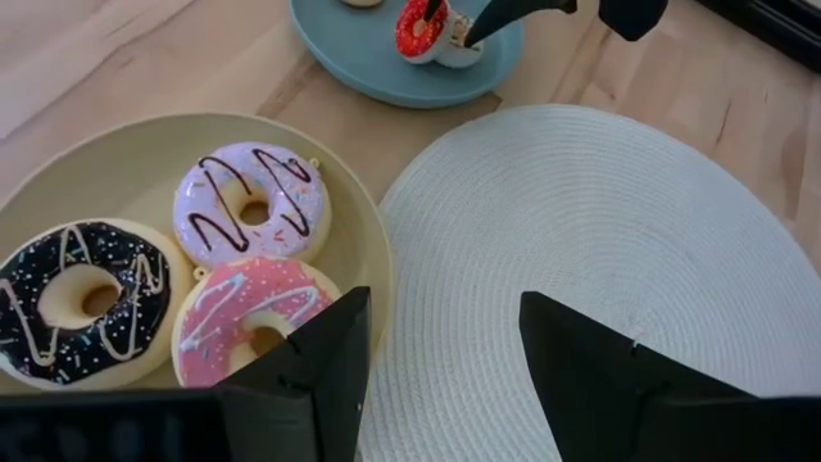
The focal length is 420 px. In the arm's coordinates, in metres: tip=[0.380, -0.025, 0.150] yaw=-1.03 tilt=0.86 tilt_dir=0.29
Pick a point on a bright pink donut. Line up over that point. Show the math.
Bright pink donut: pixel (253, 321)
Going straight down, the gripper lands at: (361, 386)
Offset right in the picture ≈ -0.059 m
Offset up in the picture ≈ 0.022 m
Picture right, in the arm's axes = (cos(yaw), sin(yaw)) = (cos(-1.03), sin(-1.03)) = (0.515, -0.857)
Picture up, in the arm's axes = (-sin(yaw), cos(yaw)) = (0.857, 0.515)
Move = offset right × picture right + offset up × picture up = -0.059 × (0.515, -0.857) + 0.022 × (0.857, 0.515) = (-0.012, 0.062) m
Goal = tip + move = (0.380, -0.025) + (-0.012, 0.062) = (0.368, 0.037) m
Length of the move = √((-0.012)² + 0.062²) = 0.063 m
Lined up to begin with (within 0.02 m)? 0.063 ≥ 0.02, so no
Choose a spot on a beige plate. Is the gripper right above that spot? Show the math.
Beige plate: pixel (116, 167)
Going straight down, the gripper lands at: (361, 386)
Offset right in the picture ≈ -0.151 m
Offset up in the picture ≈ 0.113 m
Picture right, in the arm's axes = (cos(yaw), sin(yaw)) = (cos(-1.03), sin(-1.03)) = (0.515, -0.857)
Picture up, in the arm's axes = (-sin(yaw), cos(yaw)) = (0.857, 0.515)
Move = offset right × picture right + offset up × picture up = -0.151 × (0.515, -0.857) + 0.113 × (0.857, 0.515) = (0.019, 0.188) m
Goal = tip + move = (0.380, -0.025) + (0.019, 0.188) = (0.399, 0.163) m
Length of the move = √(0.019² + 0.188²) = 0.189 m
Lined up (within 0.02 m)? 0.189 ≥ 0.02, so no
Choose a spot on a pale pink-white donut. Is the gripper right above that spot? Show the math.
Pale pink-white donut: pixel (253, 203)
Going straight down, the gripper lands at: (361, 386)
Offset right in the picture ≈ -0.071 m
Offset up in the picture ≈ 0.093 m
Picture right, in the arm's axes = (cos(yaw), sin(yaw)) = (cos(-1.03), sin(-1.03)) = (0.515, -0.857)
Picture up, in the arm's axes = (-sin(yaw), cos(yaw)) = (0.857, 0.515)
Move = offset right × picture right + offset up × picture up = -0.071 × (0.515, -0.857) + 0.093 × (0.857, 0.515) = (0.043, 0.109) m
Goal = tip + move = (0.380, -0.025) + (0.043, 0.109) = (0.423, 0.084) m
Length of the move = √(0.043² + 0.109²) = 0.117 m
Lined up (within 0.02 m)? 0.117 ≥ 0.02, so no
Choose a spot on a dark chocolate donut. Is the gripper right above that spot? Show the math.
Dark chocolate donut: pixel (78, 302)
Going straight down, the gripper lands at: (361, 386)
Offset right in the picture ≈ -0.142 m
Offset up in the picture ≈ 0.030 m
Picture right, in the arm's axes = (cos(yaw), sin(yaw)) = (cos(-1.03), sin(-1.03)) = (0.515, -0.857)
Picture up, in the arm's axes = (-sin(yaw), cos(yaw)) = (0.857, 0.515)
Move = offset right × picture right + offset up × picture up = -0.142 × (0.515, -0.857) + 0.030 × (0.857, 0.515) = (-0.047, 0.137) m
Goal = tip + move = (0.380, -0.025) + (-0.047, 0.137) = (0.333, 0.112) m
Length of the move = √((-0.047)² + 0.137²) = 0.145 m
Lined up (within 0.02 m)? 0.145 ≥ 0.02, so no
